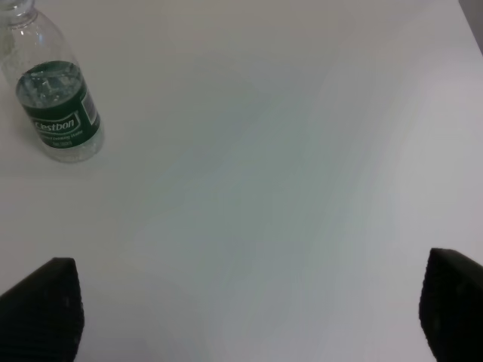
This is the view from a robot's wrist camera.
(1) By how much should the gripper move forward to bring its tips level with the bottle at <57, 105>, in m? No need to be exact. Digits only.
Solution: 0.26
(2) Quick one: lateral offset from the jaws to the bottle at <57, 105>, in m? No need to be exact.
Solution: 0.14 left
